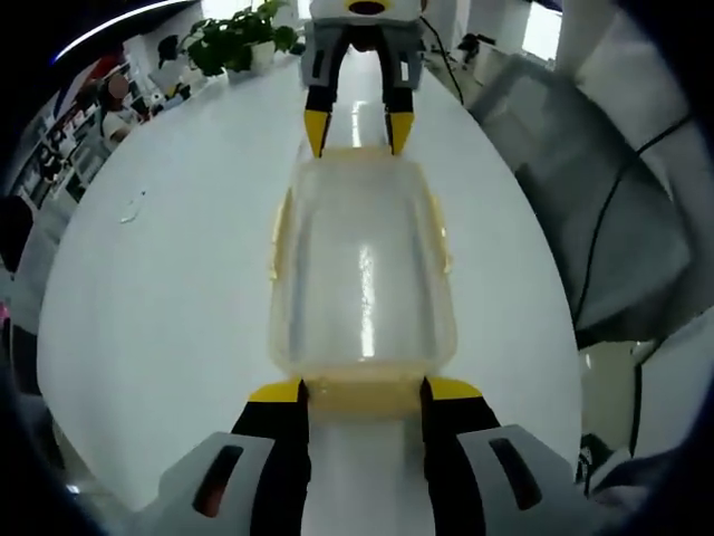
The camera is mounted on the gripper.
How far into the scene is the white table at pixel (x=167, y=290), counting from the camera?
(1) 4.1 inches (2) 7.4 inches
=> 2
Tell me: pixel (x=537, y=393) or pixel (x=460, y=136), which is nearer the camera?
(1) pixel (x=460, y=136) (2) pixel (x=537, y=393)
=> 2
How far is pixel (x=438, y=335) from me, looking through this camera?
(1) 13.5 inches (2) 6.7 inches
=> 2
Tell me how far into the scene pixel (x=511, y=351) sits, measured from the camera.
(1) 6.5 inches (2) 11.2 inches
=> 1
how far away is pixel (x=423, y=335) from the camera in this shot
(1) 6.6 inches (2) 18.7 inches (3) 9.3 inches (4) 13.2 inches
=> 1
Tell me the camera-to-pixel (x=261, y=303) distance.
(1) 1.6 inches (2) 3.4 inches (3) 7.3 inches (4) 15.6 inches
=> 3
